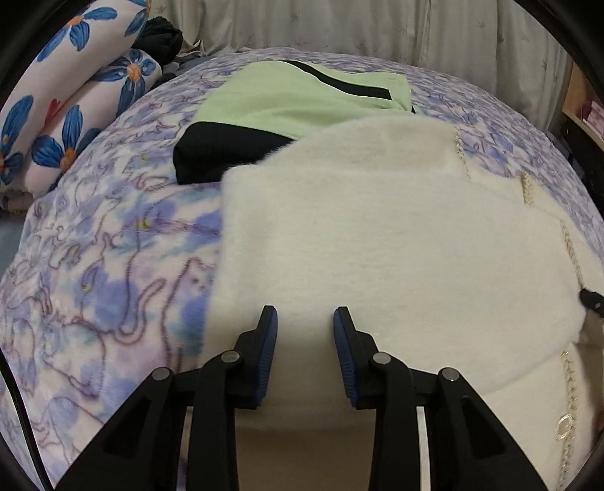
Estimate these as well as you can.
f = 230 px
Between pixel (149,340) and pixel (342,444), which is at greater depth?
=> pixel (149,340)
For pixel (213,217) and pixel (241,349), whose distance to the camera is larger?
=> pixel (213,217)
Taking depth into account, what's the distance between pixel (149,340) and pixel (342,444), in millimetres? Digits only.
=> 123
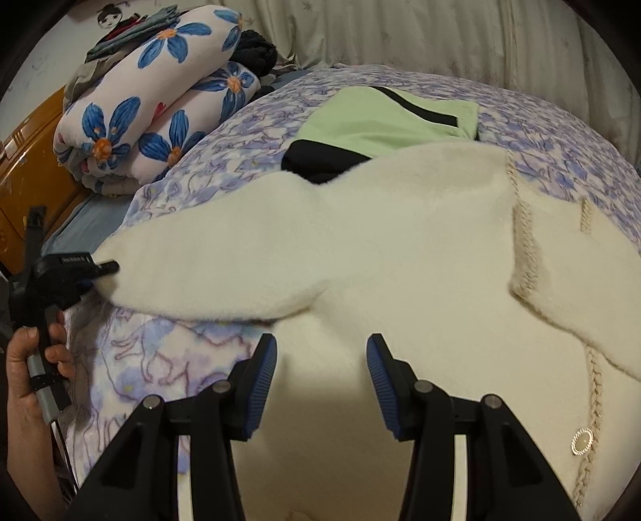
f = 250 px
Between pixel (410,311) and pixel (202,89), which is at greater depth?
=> pixel (202,89)
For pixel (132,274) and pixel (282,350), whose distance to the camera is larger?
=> pixel (132,274)
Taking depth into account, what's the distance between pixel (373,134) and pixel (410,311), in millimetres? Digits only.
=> 257
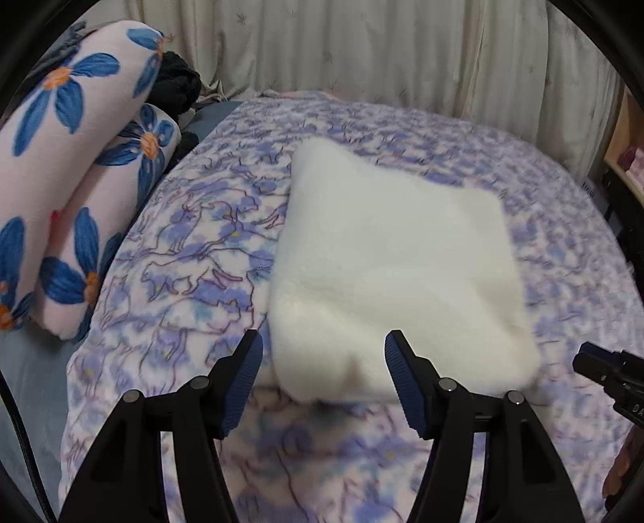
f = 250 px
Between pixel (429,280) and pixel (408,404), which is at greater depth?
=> pixel (429,280)
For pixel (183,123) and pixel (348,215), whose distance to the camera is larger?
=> pixel (183,123)
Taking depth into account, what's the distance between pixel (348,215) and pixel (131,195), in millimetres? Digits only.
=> 422
